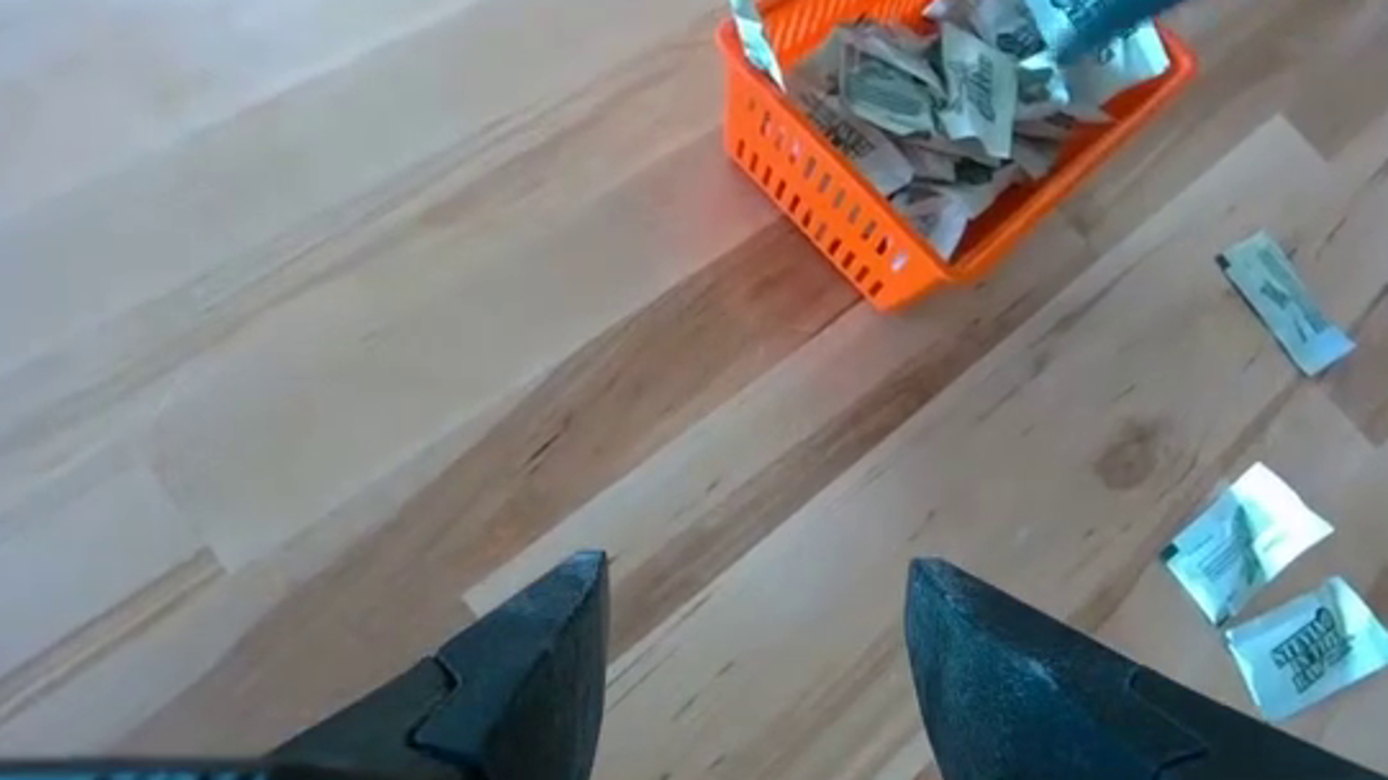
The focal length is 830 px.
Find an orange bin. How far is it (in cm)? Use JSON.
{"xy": [781, 152], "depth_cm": 28.1}
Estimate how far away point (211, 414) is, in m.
0.252
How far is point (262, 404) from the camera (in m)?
0.256
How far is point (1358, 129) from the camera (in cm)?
39.8
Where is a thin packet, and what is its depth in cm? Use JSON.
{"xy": [1317, 642], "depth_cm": 30.4}
